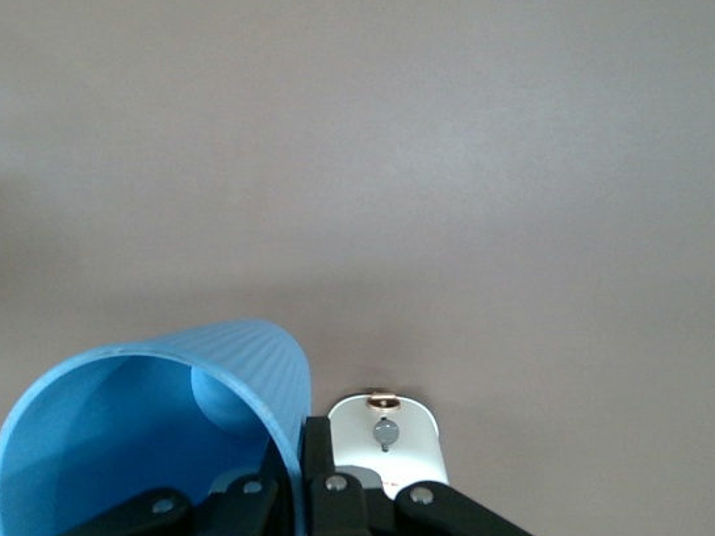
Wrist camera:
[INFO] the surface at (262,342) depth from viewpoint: 179 millimetres.
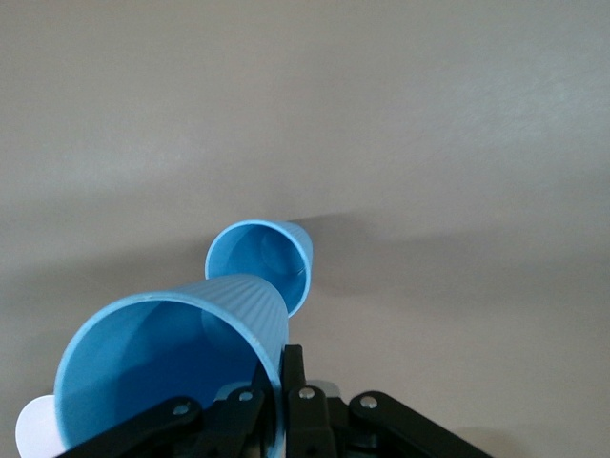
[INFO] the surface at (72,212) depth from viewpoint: 430 millimetres.
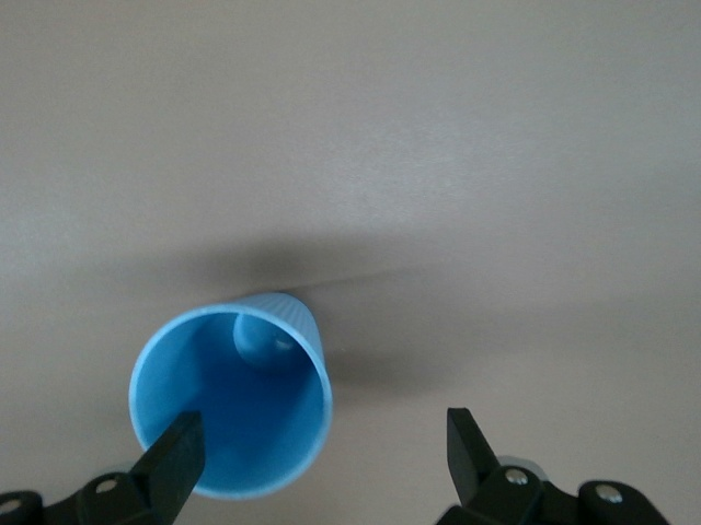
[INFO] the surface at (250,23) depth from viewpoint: 258 millimetres.
